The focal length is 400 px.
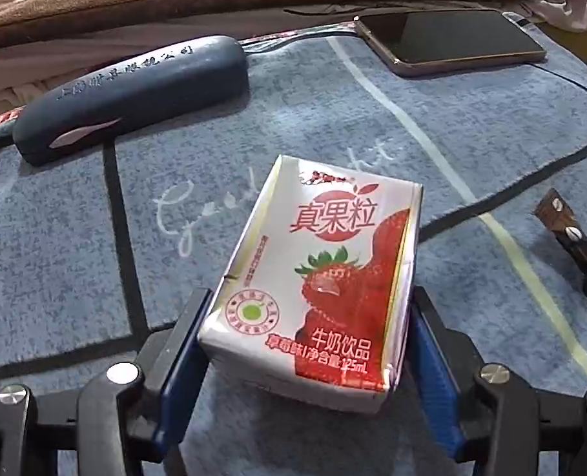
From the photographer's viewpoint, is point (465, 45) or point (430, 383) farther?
point (465, 45)

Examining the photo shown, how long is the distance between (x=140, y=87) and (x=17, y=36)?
36.1 cm

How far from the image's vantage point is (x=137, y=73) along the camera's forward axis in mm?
198

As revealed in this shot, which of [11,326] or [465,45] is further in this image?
[465,45]

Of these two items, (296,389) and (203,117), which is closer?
(296,389)

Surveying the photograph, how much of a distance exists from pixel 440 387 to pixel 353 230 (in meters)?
0.053

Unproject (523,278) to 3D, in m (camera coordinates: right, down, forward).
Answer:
(0.096, 0.019, 0.147)

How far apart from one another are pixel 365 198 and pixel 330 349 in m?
0.049

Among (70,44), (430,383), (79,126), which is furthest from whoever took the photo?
(70,44)

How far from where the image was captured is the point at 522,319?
0.138 metres

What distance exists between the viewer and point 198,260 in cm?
15.6

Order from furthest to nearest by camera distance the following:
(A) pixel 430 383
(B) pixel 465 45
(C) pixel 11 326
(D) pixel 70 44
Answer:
1. (D) pixel 70 44
2. (B) pixel 465 45
3. (C) pixel 11 326
4. (A) pixel 430 383

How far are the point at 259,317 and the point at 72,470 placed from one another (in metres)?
0.093

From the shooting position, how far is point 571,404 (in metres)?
0.068

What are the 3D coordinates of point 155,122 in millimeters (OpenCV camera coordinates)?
(-77, -62, 205)

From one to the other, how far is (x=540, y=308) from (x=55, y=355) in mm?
194

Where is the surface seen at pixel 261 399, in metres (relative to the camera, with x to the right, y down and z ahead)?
(-0.011, 0.054, 0.126)

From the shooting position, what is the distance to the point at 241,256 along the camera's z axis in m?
0.113

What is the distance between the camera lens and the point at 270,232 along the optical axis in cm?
11.7

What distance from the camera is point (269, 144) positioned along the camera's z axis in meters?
0.192

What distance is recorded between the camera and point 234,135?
198 mm

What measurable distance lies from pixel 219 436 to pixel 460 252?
0.116 meters

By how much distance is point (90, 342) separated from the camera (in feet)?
0.446
